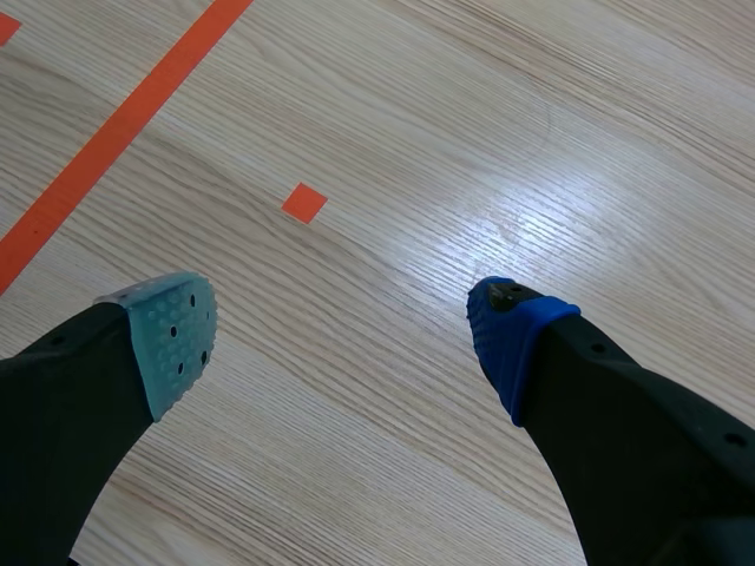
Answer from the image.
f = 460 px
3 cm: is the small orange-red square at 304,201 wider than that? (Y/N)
N

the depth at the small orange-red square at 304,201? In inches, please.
About 10.8 in

